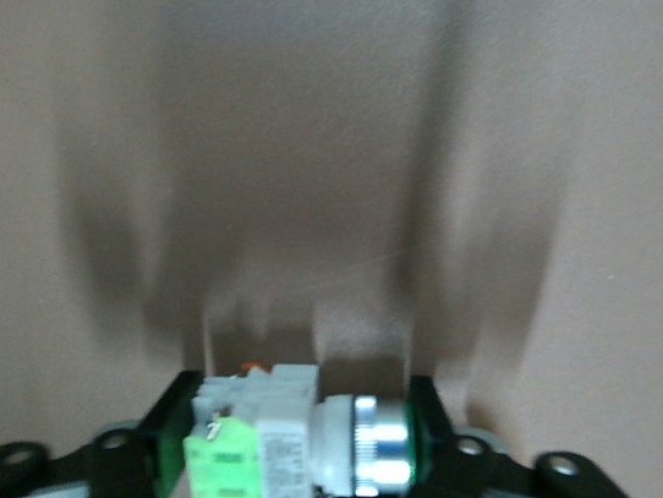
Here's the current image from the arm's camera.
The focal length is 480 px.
Q: Judging from the image, how far is pixel (0, 120) from pixel (67, 147)?
[1] 0.010 metres [2] 0.021 metres
A: [2] 0.021 metres
Q: What distance separates pixel (533, 241) from the camera?
[1] 0.223 metres [2] 0.134 metres [3] 0.369 metres
A: [2] 0.134 metres
Q: Compute the depth of pixel (0, 120) in camera coordinates.
[1] 0.202 metres [2] 0.093 metres [3] 0.298 metres [4] 0.137 metres
A: [4] 0.137 metres
Q: How far would I have to move to get from pixel (406, 25) to pixel (542, 317) in a straight line?
[1] 0.159 metres [2] 0.091 metres
A: [2] 0.091 metres
Q: Compute the depth of pixel (615, 345) in camera coordinates.
[1] 0.079 metres [2] 0.045 metres [3] 0.025 metres [4] 0.140 metres
A: [4] 0.140 metres
Q: Tell me the distance from the viewpoint to pixel (312, 92).
[1] 0.129 metres [2] 0.258 metres
A: [1] 0.129 metres
